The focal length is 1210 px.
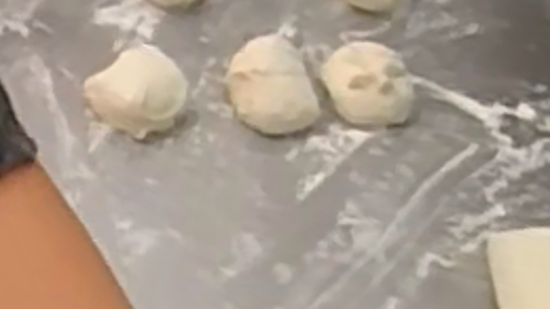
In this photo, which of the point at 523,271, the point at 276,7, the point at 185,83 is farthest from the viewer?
the point at 276,7

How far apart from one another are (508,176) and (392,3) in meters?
0.137

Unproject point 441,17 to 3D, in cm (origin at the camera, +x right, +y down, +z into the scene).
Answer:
(10.1, -8.4, 75.4)

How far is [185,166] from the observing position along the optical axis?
2.147 ft

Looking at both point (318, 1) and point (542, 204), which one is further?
point (318, 1)

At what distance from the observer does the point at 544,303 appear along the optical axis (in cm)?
57.9

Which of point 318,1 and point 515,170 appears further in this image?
point 318,1

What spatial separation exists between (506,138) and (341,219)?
4.68 inches

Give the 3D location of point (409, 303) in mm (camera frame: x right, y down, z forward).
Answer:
(66, 74, 621)

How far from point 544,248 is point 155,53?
9.18 inches

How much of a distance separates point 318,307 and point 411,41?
0.201m

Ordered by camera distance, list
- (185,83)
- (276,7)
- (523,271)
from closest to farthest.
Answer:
1. (523,271)
2. (185,83)
3. (276,7)

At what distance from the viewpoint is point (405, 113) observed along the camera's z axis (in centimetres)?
69.5

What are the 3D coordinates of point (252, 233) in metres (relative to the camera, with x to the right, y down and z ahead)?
(-0.012, 0.041, 0.631)

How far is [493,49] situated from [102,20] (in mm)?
236

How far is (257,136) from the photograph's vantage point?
2.216 feet

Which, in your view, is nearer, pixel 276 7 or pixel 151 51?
pixel 151 51

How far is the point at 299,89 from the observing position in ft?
2.194

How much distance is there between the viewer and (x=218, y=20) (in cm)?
73.2

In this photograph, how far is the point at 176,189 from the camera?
0.646m

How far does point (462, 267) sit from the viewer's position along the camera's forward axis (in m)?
0.641

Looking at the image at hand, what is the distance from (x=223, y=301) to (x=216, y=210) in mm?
57

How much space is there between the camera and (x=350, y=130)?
2.239 feet
